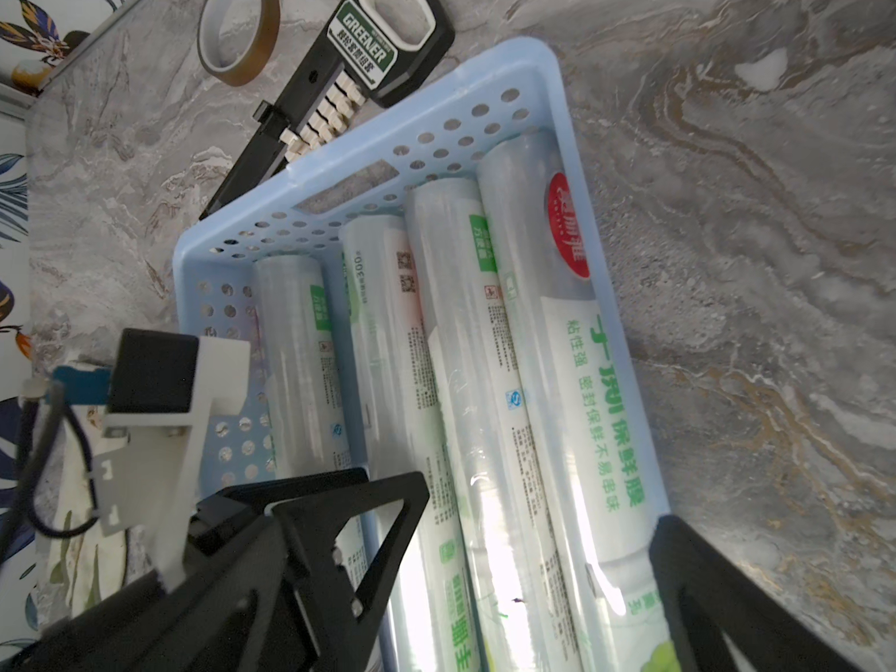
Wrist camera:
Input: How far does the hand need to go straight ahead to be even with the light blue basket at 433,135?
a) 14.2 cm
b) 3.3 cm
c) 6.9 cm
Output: a)
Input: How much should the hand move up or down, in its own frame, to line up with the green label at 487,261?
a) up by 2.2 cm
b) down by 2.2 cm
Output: a)
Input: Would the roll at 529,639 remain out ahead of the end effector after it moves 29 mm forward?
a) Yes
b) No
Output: a)
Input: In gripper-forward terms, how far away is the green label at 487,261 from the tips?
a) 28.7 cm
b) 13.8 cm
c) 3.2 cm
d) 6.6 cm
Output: b)
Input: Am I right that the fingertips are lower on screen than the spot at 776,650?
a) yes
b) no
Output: b)
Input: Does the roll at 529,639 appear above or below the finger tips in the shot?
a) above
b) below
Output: b)
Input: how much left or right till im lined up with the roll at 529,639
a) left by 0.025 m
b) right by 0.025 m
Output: b)
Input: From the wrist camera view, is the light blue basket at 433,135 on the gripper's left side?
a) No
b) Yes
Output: b)
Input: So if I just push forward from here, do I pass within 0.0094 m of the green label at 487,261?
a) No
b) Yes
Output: a)
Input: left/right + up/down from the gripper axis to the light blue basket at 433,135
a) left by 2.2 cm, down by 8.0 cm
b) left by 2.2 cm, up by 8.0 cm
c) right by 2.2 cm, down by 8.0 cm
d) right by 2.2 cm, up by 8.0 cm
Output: b)
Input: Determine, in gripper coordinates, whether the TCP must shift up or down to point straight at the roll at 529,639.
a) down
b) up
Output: a)
